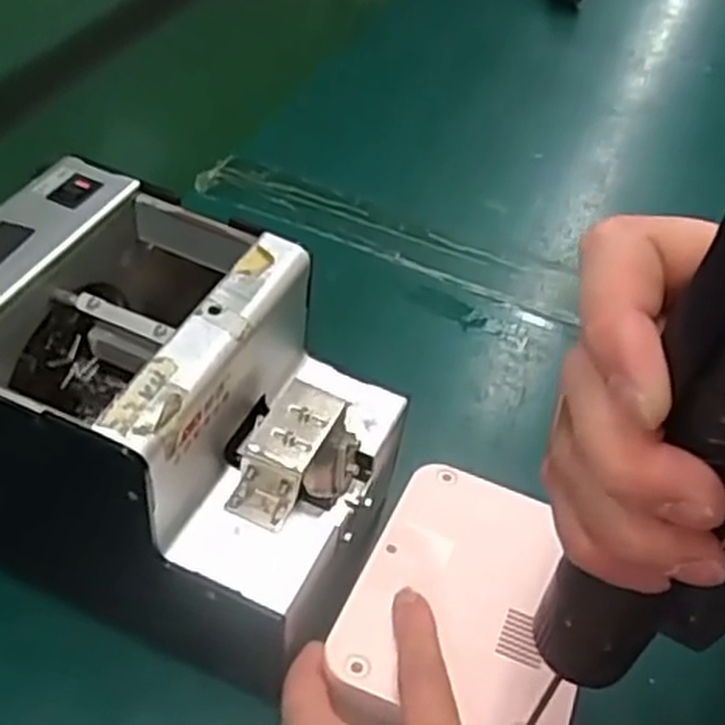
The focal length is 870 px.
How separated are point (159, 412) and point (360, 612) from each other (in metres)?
0.121

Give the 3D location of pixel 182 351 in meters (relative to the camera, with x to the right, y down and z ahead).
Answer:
(-0.065, -0.004, 0.324)

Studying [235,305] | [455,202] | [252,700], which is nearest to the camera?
[235,305]

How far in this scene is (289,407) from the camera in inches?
14.43

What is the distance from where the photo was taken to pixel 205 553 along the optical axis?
0.343 meters

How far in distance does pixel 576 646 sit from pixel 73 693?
22.8 centimetres

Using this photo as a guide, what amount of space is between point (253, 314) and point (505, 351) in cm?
24.4

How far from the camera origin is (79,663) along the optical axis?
0.388m

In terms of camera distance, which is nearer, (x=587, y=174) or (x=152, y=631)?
(x=152, y=631)

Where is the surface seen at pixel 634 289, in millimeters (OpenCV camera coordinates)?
(62, -17, 195)

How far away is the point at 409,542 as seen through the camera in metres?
0.389

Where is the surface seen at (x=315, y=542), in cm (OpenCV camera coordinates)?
(-1.8, 7.2, 35.5)

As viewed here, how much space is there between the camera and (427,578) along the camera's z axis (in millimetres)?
375

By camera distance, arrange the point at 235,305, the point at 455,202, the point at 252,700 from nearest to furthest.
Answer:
the point at 235,305 → the point at 252,700 → the point at 455,202

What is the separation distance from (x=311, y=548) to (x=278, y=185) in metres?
0.348

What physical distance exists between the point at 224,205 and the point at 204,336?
0.997 feet

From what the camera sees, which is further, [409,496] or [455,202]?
[455,202]

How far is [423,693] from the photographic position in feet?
0.995

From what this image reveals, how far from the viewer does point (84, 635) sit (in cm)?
39.5

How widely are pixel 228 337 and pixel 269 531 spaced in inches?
3.22

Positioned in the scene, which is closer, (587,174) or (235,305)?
(235,305)

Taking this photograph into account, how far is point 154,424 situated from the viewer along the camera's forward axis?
0.989 feet

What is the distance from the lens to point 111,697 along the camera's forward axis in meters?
0.382
